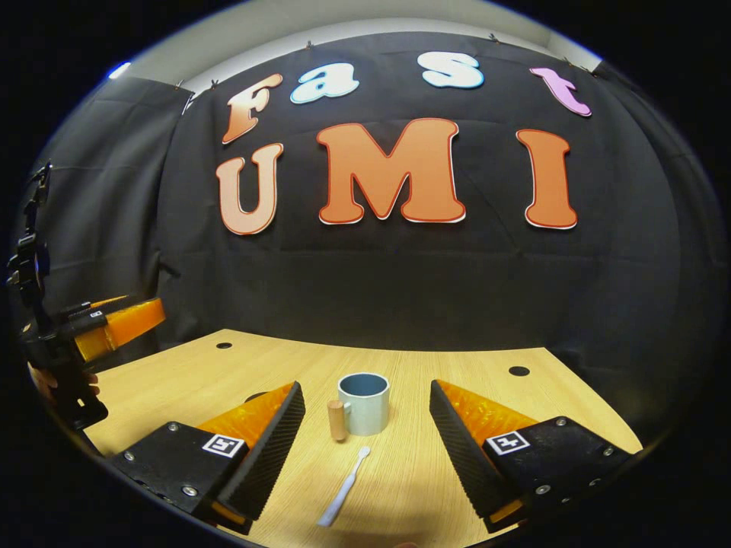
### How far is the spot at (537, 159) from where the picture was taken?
Close to 425 mm.

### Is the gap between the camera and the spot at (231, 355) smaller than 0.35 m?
No

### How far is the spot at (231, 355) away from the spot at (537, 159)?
Roughly 1006 mm in a straight line.

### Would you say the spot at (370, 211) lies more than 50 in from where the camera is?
No

